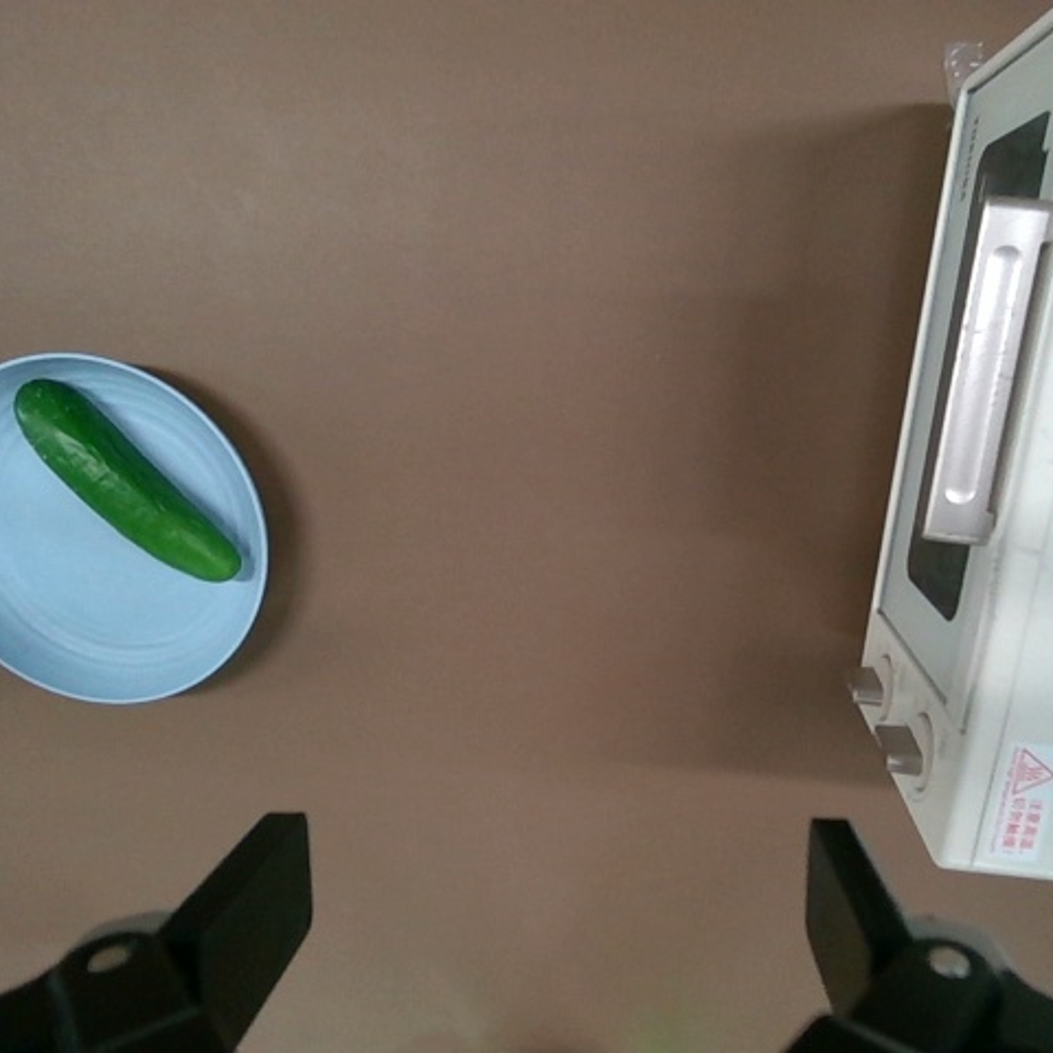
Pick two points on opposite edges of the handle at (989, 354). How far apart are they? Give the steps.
True size ≈ 13.5 cm
Edges: (951, 546), (1021, 197)
Size in pixels = √((1021 - 951)² + (546 - 197)²) = 356 px
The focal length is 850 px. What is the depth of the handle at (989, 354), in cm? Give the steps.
Depth = focal length × true size / size in pixels = 850 × 13.5 / 356 = 32.2 cm
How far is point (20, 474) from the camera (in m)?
0.539
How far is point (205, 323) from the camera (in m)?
0.518
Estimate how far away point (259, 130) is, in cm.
49.0
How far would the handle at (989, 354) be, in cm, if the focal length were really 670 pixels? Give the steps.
Depth = focal length × true size / size in pixels = 670 × 13.5 / 356 = 25.4 cm
